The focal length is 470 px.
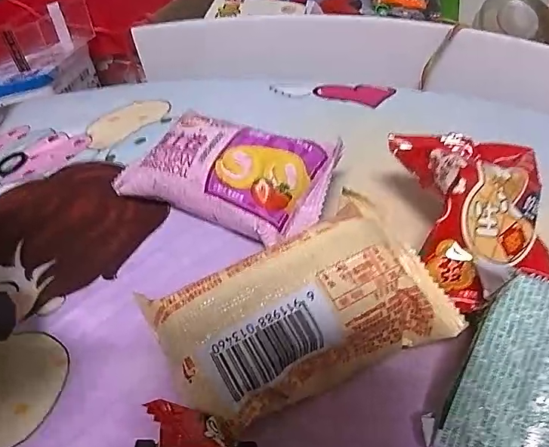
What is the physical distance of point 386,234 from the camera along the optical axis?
0.502ft

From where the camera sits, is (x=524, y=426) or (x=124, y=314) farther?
(x=124, y=314)

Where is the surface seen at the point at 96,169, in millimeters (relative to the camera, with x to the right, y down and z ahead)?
(-107, -36, 271)

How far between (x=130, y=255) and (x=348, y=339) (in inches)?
4.68

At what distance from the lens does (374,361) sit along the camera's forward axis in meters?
0.155

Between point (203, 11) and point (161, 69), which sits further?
point (203, 11)

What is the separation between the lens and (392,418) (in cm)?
14.0

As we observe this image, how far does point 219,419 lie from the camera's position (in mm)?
118

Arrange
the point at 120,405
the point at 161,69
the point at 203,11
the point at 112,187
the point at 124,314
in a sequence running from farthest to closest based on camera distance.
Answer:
the point at 203,11 > the point at 161,69 > the point at 112,187 > the point at 124,314 > the point at 120,405

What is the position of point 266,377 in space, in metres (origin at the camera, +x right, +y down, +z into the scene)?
(-0.002, 0.042, 0.124)

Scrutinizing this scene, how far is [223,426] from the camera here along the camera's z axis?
11.7cm

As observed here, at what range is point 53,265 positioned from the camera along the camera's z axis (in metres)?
0.207

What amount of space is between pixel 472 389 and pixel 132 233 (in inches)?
6.56

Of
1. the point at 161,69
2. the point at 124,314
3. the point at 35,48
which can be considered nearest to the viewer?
the point at 124,314

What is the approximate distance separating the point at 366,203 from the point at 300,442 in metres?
0.086

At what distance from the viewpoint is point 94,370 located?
0.525 ft

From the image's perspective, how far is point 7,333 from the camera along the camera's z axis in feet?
0.491

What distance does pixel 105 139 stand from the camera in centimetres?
30.0

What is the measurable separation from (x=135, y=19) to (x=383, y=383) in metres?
0.498

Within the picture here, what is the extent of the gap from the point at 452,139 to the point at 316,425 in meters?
0.129

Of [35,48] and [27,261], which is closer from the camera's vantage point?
[27,261]

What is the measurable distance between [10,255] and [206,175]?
0.113 meters

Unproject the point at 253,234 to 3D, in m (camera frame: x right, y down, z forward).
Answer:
(-0.009, 0.005, 0.200)
